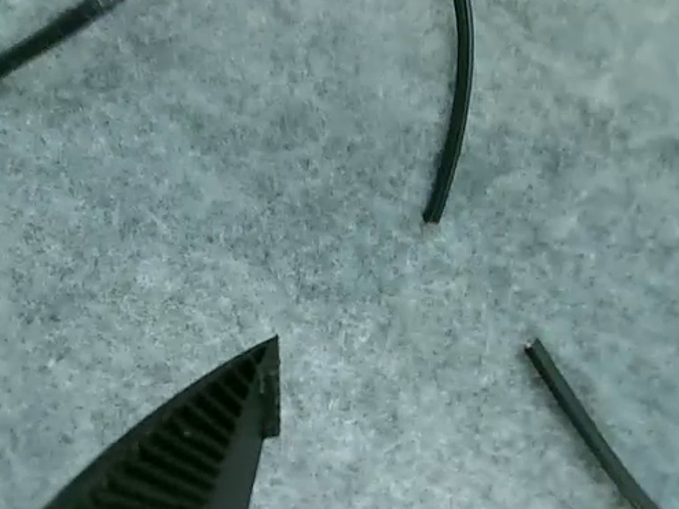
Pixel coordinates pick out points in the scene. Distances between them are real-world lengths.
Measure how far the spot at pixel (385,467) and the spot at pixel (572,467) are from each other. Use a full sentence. From the spot at pixel (385,467) to the spot at pixel (572,467) it is 0.048 meters.
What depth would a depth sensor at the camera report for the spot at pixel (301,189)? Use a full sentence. In camera coordinates, the spot at pixel (301,189) has a depth of 0.167 meters.
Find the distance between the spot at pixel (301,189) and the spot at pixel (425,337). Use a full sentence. Measured in 3D, the distance from the spot at pixel (301,189) to the spot at pixel (425,337) is 0.051 meters.
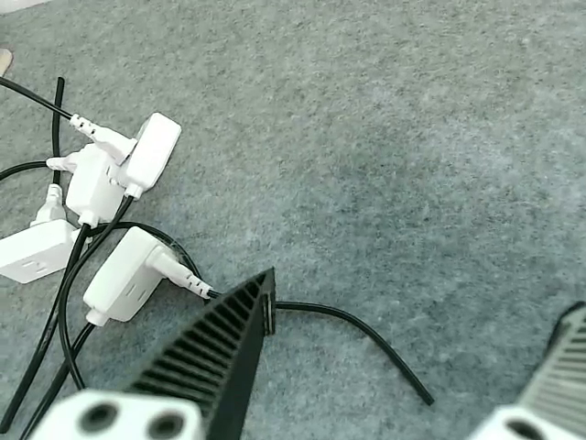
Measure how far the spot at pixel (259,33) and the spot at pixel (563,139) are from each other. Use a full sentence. From the spot at pixel (259,33) to the spot at pixel (563,139) it is 0.220 meters.
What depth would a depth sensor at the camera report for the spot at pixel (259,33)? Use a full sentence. In camera coordinates, the spot at pixel (259,33) has a depth of 0.319 meters.
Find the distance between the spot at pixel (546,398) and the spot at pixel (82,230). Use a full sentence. Measured in 3D, the distance from the spot at pixel (546,398) to the spot at pixel (82,230) is 0.249 meters.
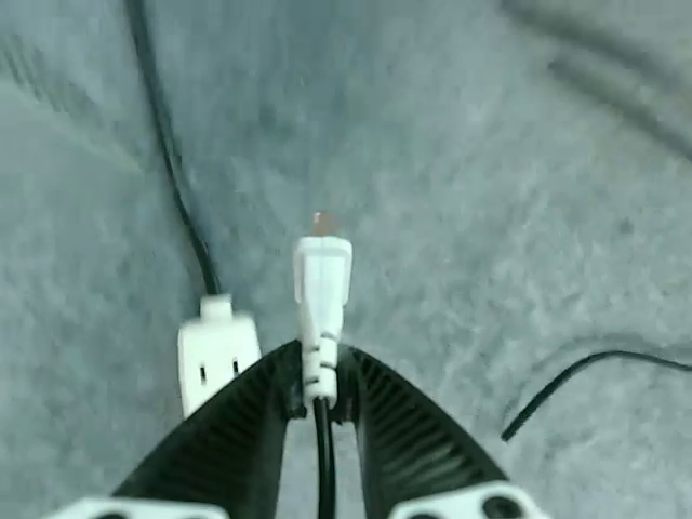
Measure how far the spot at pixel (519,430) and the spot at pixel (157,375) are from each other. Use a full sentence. From the spot at pixel (519,430) to the spot at pixel (157,375) it is 0.156 meters.
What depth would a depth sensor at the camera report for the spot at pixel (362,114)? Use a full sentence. In camera coordinates, the spot at pixel (362,114) has a depth of 0.206 meters.
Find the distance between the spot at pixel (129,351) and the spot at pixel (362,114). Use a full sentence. Measured in 3D, the distance from the spot at pixel (129,351) to the spot at pixel (362,114) is 0.135 meters.
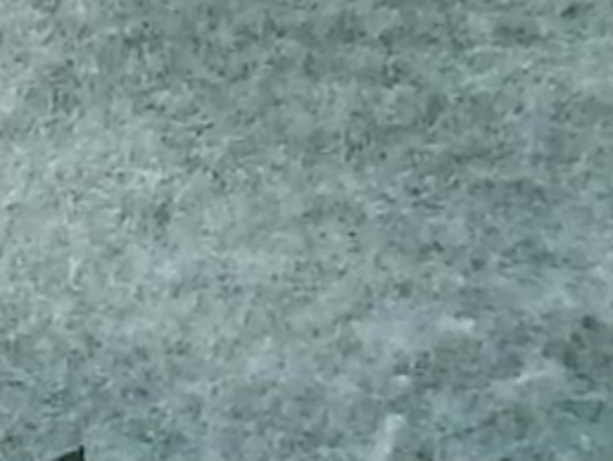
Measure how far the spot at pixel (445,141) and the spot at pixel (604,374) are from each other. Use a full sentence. From the spot at pixel (445,141) to the spot at pixel (604,374) it is 0.039 meters.
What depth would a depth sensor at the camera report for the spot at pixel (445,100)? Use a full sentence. In camera coordinates, the spot at pixel (445,100) has a depth of 0.162 meters.
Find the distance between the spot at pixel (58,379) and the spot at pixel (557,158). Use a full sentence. Measured in 3D, the distance from the spot at pixel (58,379) to the spot at pixel (557,158) is 0.079 meters.
